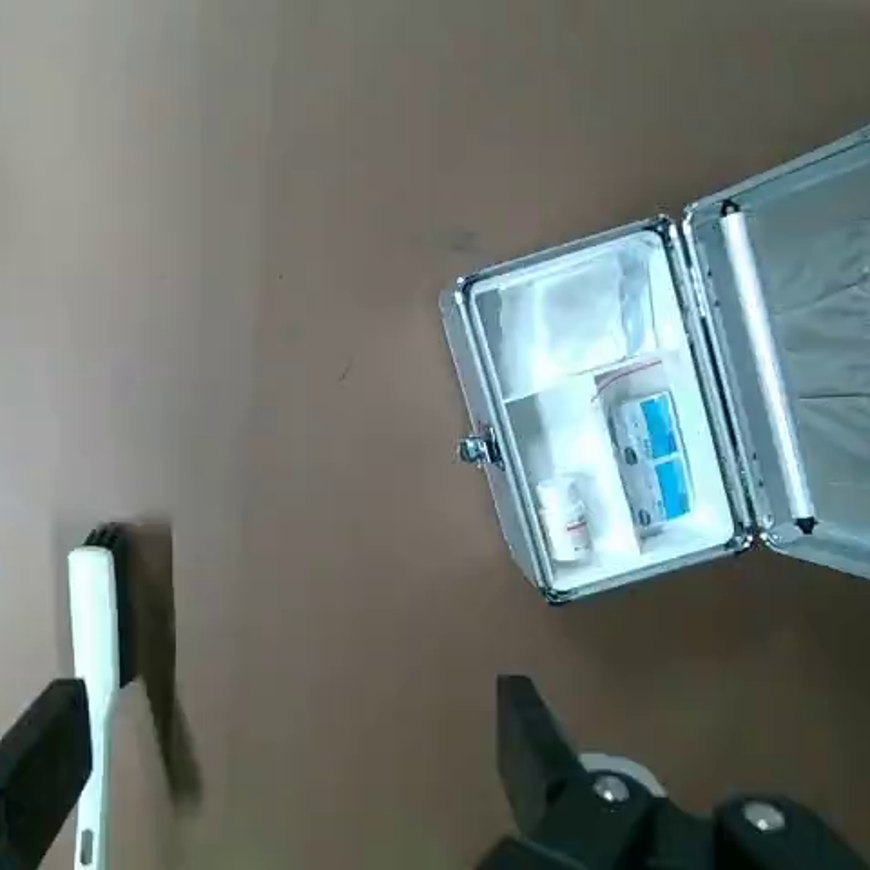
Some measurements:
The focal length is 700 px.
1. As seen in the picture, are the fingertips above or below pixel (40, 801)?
above
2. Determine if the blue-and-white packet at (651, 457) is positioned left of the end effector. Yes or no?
no
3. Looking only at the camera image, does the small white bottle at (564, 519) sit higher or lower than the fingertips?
higher
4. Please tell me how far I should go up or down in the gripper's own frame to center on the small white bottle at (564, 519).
4.5 centimeters down
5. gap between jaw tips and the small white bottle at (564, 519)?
around 39.4 centimeters
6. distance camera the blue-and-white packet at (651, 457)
around 51.9 centimeters
